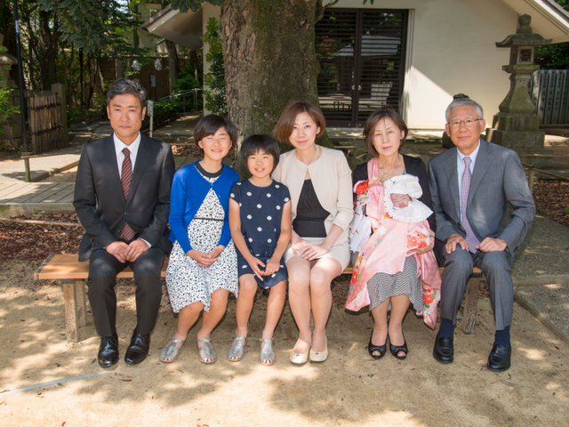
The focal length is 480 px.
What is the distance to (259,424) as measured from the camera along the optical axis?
2.63m

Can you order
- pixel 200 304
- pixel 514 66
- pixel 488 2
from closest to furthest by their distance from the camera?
pixel 200 304
pixel 514 66
pixel 488 2

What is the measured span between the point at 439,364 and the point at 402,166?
1403mm

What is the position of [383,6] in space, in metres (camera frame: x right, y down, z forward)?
(2.67, -5.56, 12.97)

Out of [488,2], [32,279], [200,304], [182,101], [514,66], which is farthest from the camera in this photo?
[182,101]

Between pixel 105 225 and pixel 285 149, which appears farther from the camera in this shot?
pixel 285 149

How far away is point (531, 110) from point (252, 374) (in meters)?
9.54

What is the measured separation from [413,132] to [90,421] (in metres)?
12.5

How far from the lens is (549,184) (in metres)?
8.55

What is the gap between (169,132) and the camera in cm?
1283

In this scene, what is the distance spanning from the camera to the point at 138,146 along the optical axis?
353 centimetres

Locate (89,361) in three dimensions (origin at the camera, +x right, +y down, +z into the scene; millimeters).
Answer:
(-1305, 990, 3223)

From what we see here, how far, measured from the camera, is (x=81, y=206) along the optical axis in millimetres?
3393

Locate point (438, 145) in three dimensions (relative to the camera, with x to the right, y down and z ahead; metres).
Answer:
(3.91, -1.72, 12.22)

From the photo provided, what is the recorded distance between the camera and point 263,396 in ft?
9.43

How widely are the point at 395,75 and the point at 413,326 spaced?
37.6 feet

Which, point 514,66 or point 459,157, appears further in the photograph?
point 514,66

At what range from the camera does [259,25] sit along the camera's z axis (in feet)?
14.5

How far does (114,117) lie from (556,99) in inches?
645

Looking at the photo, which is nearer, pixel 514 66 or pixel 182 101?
pixel 514 66

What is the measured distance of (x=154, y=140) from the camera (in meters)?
3.58

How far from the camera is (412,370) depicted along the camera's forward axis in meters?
3.16

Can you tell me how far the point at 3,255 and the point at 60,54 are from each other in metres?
18.9
